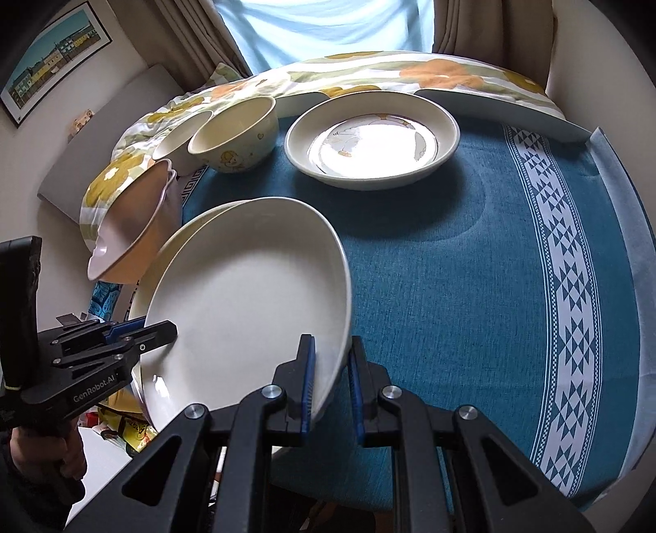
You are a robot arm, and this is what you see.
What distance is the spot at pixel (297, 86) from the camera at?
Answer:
Approximately 67.7cm.
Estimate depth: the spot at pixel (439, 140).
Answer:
Approximately 19.4cm.
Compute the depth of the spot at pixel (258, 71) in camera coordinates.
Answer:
About 105.2cm.
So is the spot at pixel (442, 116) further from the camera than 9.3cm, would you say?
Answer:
yes
